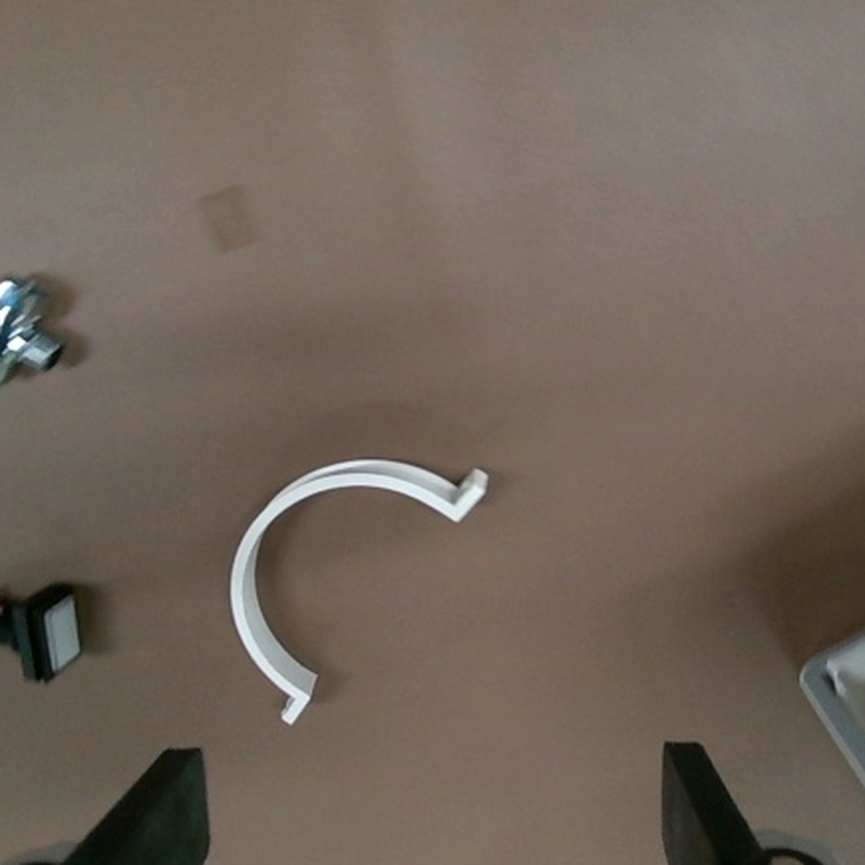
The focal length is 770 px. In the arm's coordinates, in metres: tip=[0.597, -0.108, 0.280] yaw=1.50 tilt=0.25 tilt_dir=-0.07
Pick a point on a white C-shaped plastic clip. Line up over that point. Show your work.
White C-shaped plastic clip: pixel (251, 593)
Going straight down, the gripper lands at: (466, 409)
Gap right in the image ≈ -0.131 m
Gap up in the image ≈ -0.108 m
Image right, in the arm's axes = (cos(yaw), sin(yaw)) = (cos(1.50), sin(1.50)) = (0.071, 0.997)
Image up, in the arm's axes = (-sin(yaw), cos(yaw)) = (-0.997, 0.071)
Move = gap right * image right + gap up * image up = -0.131 * (0.071, 0.997) + (-0.108) * (-0.997, 0.071) = (0.098, -0.138) m
New position = tip + move = (0.597, -0.108) + (0.098, -0.138) = (0.695, -0.246) m
Length of the move = sqrt(0.098^2 + (-0.138)^2) = 0.169 m
Lined up to begin with (within 0.02 m)? 0.169 >= 0.02, so no
